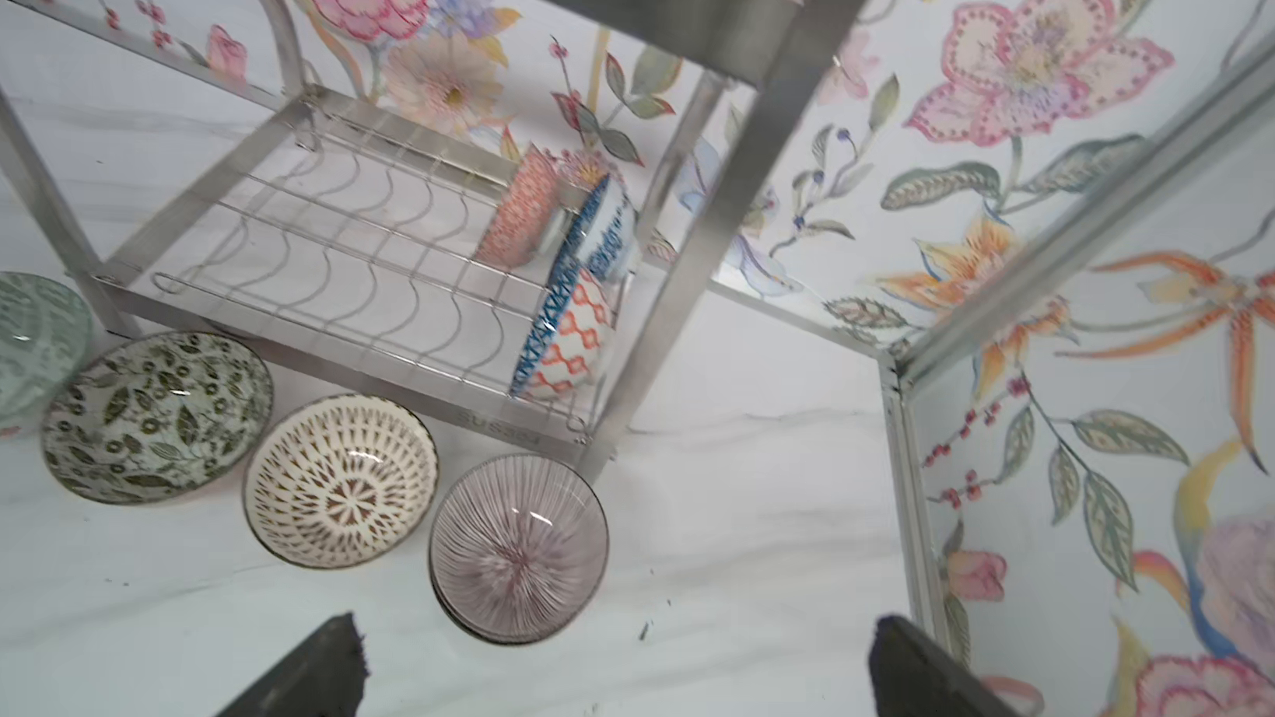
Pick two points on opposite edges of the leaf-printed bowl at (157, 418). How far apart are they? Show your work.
Real span ≈ 10.2 cm
Edge pixels: (132, 341), (182, 492)
Span in the image = √((182 − 132)² + (492 − 341)²) = 159 px
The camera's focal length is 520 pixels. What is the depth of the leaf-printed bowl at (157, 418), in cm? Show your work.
Distance from the camera = focal length × real span / span in the image = 520 × 10.2 / 159 = 33.4 cm
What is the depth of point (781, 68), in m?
0.193
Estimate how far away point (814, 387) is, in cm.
59.0
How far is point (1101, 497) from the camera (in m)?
0.423
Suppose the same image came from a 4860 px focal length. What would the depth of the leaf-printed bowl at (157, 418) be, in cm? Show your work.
Distance from the camera = focal length × real span / span in the image = 4860 × 10.2 / 159 = 311.8 cm
